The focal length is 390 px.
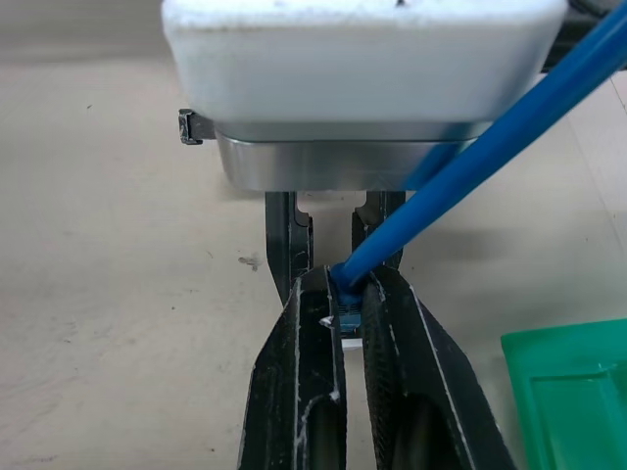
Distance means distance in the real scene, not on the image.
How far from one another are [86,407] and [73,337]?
25mm

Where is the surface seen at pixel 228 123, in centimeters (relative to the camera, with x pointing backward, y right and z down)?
(-6.9, -1.4, -2.0)

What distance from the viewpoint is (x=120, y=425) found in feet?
0.43

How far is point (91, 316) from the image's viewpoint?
0.464ft

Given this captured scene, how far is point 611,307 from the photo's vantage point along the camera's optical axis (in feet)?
0.54

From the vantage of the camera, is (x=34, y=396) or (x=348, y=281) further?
(x=34, y=396)

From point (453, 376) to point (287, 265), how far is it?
7.2 centimetres

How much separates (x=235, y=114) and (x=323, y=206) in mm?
102

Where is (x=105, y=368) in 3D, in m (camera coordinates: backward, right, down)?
(-0.136, -0.072, 0.048)

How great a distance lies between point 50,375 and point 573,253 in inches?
8.49

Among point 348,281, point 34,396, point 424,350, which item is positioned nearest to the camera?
point 424,350

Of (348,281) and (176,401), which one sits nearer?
(348,281)

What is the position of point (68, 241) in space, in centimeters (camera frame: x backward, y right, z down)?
(-15.0, -9.4, 0.3)

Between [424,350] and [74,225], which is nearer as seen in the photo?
[424,350]

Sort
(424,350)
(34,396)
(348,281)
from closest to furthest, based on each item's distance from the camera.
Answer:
(424,350)
(348,281)
(34,396)

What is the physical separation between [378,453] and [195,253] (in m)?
0.11

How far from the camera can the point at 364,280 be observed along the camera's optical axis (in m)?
0.09

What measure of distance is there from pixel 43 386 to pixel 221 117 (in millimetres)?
125

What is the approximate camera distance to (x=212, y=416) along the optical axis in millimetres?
134

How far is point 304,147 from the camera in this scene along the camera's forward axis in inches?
2.86

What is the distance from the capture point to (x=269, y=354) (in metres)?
0.07

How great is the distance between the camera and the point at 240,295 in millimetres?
150

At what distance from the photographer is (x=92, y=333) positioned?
5.49 inches
